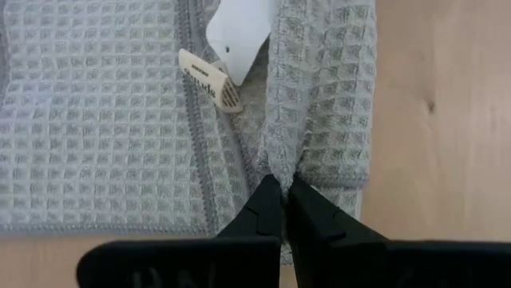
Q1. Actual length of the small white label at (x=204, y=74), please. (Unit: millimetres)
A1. about 39 millimeters

